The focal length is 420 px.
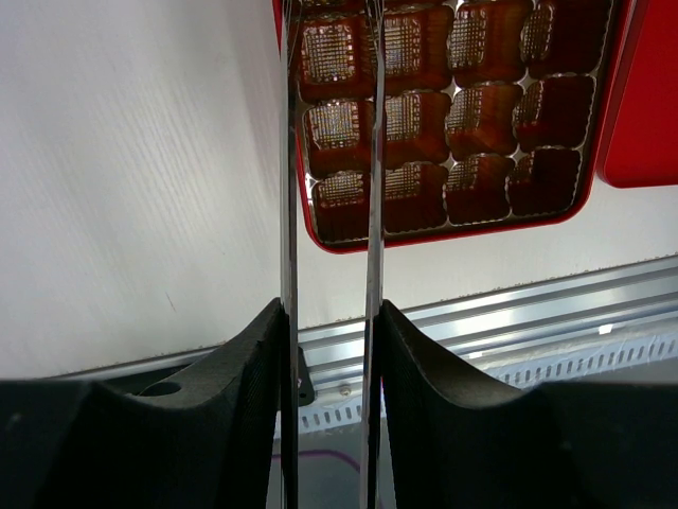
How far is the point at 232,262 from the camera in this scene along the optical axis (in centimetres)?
32.5

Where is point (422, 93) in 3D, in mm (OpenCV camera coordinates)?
(47, -94, 239)

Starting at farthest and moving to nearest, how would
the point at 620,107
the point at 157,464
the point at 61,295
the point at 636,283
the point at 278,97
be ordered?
1. the point at 636,283
2. the point at 61,295
3. the point at 620,107
4. the point at 278,97
5. the point at 157,464

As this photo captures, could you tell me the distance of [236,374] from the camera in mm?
80

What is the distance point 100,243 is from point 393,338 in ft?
0.905

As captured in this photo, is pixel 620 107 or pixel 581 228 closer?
pixel 620 107

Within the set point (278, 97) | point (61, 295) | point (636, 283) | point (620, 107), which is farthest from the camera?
point (636, 283)

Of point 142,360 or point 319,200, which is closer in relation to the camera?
point 319,200

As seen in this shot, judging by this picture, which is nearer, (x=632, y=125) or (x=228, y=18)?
(x=228, y=18)

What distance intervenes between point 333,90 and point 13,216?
0.787 feet

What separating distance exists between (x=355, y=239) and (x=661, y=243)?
0.949 ft

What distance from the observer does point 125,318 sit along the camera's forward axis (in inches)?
13.34

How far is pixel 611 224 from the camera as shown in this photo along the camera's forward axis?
0.347 metres

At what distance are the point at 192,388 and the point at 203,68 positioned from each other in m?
0.239

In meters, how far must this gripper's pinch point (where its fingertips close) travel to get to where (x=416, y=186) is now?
0.155

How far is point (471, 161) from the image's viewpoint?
27.0cm

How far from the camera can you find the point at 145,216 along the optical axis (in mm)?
299

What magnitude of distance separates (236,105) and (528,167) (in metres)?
0.210

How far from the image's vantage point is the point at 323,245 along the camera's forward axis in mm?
264

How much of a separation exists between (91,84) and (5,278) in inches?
6.57

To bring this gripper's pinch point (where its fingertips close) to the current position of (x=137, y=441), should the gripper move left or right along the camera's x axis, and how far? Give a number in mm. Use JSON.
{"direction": "left", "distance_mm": 17}

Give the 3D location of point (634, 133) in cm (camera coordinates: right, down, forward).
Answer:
(21.9, -9.2, 30.7)

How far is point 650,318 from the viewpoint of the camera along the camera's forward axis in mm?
405

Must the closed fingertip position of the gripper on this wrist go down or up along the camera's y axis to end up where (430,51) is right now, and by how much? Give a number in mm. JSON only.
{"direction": "up", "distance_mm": 132}

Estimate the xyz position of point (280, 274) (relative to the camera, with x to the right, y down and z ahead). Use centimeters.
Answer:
(-4.8, 1.4, 33.2)

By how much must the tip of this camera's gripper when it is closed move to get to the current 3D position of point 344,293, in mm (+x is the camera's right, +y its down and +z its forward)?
(7, 12, 201)

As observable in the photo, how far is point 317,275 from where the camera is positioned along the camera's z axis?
339 mm
